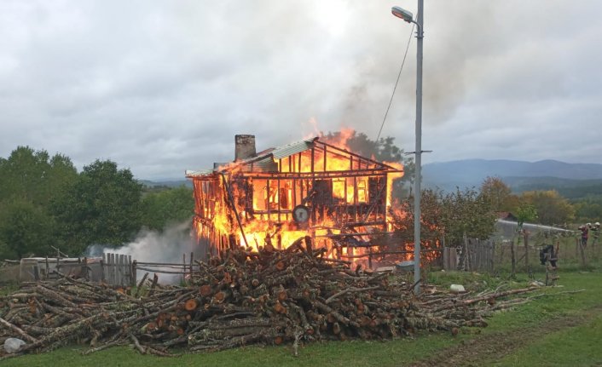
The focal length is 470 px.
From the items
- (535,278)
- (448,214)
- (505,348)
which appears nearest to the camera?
(505,348)

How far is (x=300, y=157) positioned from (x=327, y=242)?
4.87 m

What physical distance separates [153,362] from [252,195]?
51.9 ft

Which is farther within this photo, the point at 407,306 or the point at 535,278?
the point at 535,278

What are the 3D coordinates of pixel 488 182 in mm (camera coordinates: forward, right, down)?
(68688, 27202, -124)

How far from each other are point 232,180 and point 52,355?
1483 centimetres

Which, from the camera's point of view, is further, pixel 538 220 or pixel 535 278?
pixel 538 220

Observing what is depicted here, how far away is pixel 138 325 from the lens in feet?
37.6

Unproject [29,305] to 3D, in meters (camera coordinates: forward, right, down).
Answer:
(13.47, -7.74, 3.47)

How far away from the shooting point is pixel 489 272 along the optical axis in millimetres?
20000

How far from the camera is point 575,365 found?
9.06m

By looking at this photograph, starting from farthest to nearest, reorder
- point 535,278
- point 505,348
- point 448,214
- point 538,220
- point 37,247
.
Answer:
point 538,220 → point 37,247 → point 448,214 → point 535,278 → point 505,348

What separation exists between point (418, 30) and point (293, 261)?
6805mm

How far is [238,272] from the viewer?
10.9 m

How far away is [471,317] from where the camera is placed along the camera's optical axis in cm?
1200

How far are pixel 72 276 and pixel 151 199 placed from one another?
28.2 m

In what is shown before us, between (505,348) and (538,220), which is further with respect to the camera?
(538,220)

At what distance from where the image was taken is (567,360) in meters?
9.33

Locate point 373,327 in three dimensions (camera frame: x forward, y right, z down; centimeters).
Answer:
(1063, 162, 324)

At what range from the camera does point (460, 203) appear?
24.5 m

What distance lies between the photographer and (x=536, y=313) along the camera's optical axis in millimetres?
12867

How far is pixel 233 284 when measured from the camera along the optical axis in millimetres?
10867

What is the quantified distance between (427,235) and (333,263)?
37.7 ft
